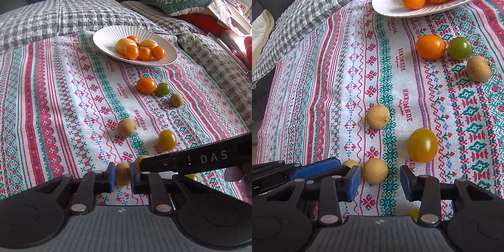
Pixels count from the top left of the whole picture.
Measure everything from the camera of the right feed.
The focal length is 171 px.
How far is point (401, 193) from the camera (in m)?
0.161
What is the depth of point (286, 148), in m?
0.313
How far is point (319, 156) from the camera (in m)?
0.243
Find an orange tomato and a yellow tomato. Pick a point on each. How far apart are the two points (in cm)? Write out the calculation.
Orange tomato: at (430, 47), depth ≈ 16.7 cm
Yellow tomato: at (422, 144), depth ≈ 14.3 cm
Offset in the image plane ≈ 10.5 cm
Depth offset = 16.7 - 14.3 = 2.4 cm
Straight-line distance = √(offset in the image plane² + depth offset²) = √(10.5² + 2.4²) = 10.8 cm
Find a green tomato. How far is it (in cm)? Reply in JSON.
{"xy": [460, 48], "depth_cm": 14.8}
